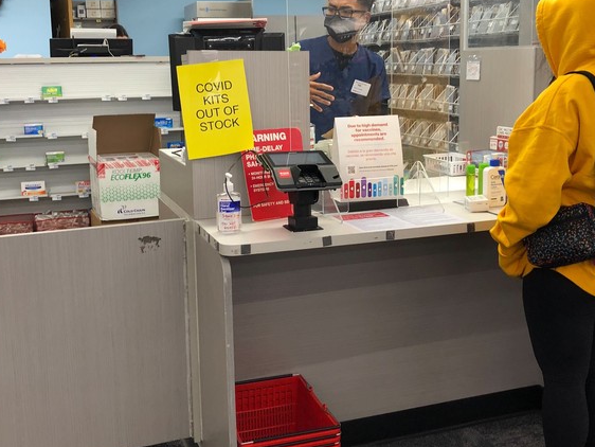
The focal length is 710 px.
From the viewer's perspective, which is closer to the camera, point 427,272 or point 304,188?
point 304,188

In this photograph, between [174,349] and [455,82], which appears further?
[455,82]

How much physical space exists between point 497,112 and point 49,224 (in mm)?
3415

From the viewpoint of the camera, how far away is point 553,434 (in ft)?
6.61

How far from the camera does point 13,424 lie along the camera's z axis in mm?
2161

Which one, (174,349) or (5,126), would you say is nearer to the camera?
(174,349)

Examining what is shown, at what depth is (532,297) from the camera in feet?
6.41

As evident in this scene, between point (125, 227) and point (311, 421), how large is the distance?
840mm

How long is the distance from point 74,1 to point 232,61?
9181 millimetres

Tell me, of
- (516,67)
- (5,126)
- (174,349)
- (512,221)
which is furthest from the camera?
(5,126)

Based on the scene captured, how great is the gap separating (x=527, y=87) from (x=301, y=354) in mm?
1437

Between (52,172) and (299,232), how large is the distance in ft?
12.9

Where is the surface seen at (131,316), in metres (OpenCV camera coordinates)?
(-0.51, 0.28, 2.23)

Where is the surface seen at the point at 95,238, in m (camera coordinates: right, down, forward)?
(-0.60, 0.04, 2.14)

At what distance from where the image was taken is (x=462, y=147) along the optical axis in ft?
10.4

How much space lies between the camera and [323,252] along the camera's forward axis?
238cm

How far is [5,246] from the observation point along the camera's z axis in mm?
2048

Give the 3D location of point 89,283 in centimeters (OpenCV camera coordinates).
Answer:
(-62, 18, 216)

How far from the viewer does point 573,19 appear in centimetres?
180

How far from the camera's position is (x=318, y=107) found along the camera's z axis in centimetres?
259

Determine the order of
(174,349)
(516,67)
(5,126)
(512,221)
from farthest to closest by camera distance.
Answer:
(5,126)
(516,67)
(174,349)
(512,221)

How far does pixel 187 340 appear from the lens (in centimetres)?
232

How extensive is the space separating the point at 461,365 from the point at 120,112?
3705 mm
